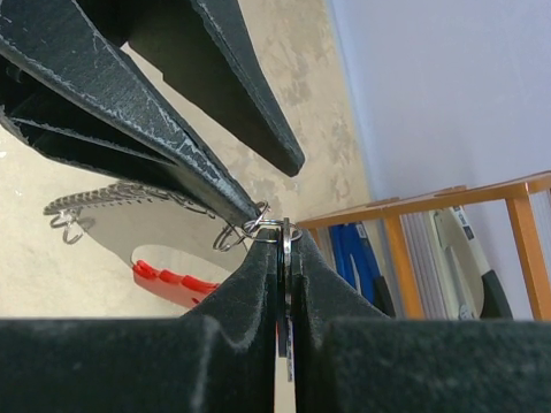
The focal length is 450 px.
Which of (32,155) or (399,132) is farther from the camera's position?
(399,132)

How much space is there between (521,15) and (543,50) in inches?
1.99

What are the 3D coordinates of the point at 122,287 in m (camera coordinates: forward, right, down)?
(0.454, -0.152, 0.079)

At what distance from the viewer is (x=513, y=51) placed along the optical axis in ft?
1.75

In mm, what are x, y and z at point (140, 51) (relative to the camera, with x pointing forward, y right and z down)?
(156, -47, -54)

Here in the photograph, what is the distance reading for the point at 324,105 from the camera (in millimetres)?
661

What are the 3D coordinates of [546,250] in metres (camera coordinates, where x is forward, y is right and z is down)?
(0.395, 0.242, 0.039)

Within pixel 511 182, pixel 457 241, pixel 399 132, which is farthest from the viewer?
pixel 399 132

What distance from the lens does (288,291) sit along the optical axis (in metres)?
0.10

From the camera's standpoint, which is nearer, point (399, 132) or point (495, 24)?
point (495, 24)

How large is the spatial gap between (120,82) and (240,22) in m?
0.04

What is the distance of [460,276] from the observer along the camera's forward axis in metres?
0.50

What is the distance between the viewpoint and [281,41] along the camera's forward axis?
626 millimetres

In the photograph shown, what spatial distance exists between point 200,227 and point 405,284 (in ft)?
1.16

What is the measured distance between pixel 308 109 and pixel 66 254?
37.2 centimetres

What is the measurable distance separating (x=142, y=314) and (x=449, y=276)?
1.099 feet

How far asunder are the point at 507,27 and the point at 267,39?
30.6 centimetres

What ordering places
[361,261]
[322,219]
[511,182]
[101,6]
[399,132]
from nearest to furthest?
[101,6]
[511,182]
[322,219]
[361,261]
[399,132]

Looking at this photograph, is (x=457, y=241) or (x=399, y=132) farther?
(x=399, y=132)

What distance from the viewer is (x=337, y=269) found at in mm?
613

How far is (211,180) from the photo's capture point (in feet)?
0.43

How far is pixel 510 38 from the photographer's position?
533 mm

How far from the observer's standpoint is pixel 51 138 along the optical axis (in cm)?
14.5
